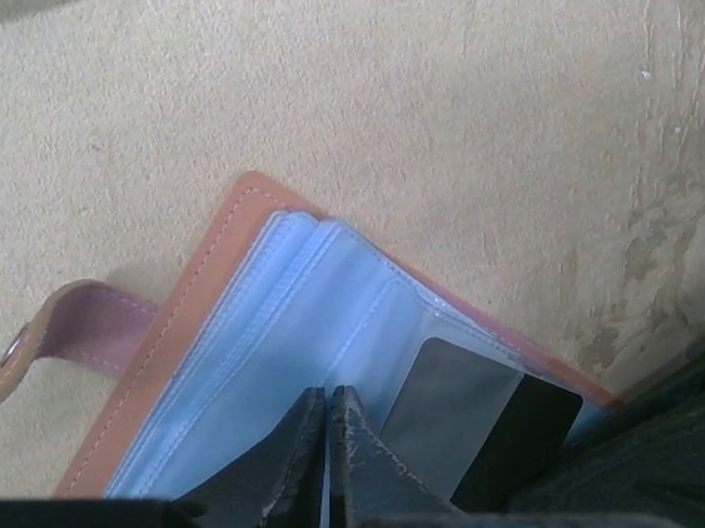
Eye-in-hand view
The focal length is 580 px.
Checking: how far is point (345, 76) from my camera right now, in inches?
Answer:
6.1 inches
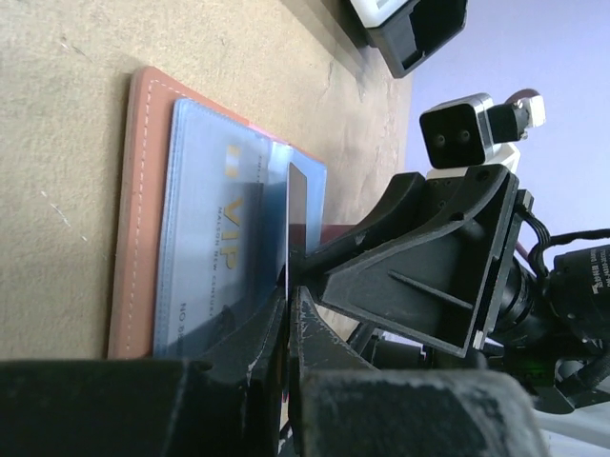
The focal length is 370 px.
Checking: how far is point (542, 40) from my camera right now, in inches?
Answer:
22.8 inches
